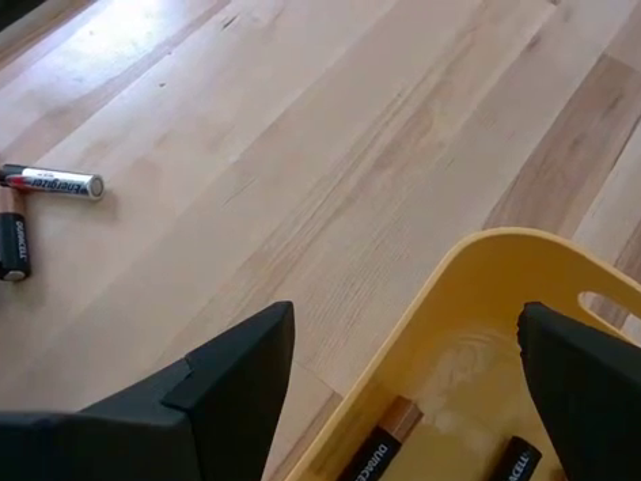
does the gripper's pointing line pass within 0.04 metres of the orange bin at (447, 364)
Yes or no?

no

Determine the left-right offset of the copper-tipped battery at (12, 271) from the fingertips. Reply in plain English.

Should be 0.185 metres left.

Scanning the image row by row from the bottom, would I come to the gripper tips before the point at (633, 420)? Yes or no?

No.

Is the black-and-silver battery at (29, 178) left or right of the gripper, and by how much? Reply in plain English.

0.191 metres left.

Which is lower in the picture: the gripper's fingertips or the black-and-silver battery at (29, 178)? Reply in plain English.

The gripper's fingertips are lower in the picture.

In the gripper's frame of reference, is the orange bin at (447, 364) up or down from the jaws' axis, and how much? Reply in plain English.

The gripper should go 0.069 metres down.

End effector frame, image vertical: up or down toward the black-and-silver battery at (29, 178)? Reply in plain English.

The gripper should go up.

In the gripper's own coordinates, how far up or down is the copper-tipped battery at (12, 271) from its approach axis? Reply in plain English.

Go 0.027 metres down.

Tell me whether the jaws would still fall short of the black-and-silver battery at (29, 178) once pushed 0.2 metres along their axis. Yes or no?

no

